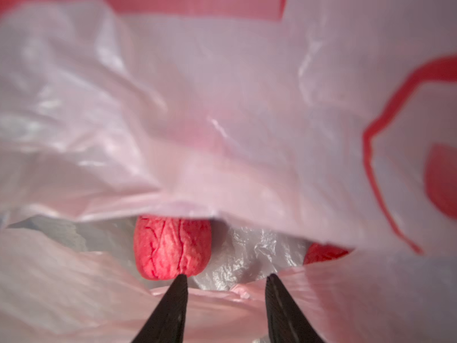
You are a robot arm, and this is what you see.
What lateral offset separates the apple seen at (172, 248) from the gripper's fingertips in meters? -> Left by 0.043m
if the hand moves 0.015m straight ahead, does it still fall short of the apple seen at (172, 248) -> Yep
